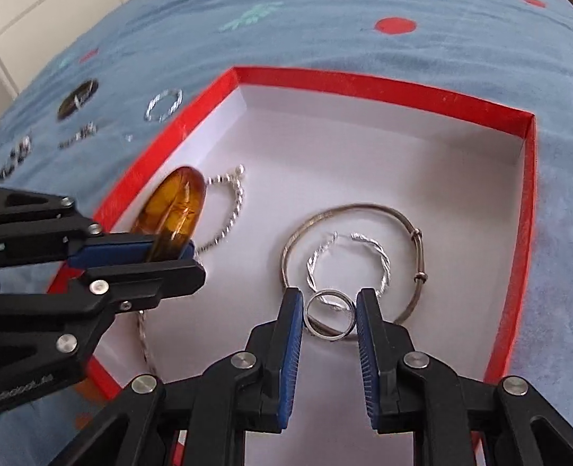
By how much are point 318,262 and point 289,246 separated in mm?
17

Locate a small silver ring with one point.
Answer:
(331, 313)

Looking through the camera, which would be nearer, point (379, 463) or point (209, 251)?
point (379, 463)

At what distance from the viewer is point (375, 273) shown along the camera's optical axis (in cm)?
14.4

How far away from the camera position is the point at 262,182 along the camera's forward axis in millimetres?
192

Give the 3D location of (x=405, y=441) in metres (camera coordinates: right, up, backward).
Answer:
(0.042, -0.081, -0.100)

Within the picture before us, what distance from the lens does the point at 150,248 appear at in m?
0.14

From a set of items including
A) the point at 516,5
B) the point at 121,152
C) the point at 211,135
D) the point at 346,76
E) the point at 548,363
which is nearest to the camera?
the point at 548,363

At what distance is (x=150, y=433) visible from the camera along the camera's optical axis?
0.191 ft

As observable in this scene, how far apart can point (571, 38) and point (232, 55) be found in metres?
0.41

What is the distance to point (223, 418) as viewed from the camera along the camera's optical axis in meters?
0.06

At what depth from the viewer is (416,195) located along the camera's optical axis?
0.521 feet

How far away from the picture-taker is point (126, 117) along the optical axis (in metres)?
0.28

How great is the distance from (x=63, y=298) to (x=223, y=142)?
6.24 inches

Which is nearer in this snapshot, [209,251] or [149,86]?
[209,251]

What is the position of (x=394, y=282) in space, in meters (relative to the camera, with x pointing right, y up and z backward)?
(0.048, -0.023, -0.139)

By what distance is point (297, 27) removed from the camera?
0.31m

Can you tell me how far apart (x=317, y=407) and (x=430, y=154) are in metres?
0.14
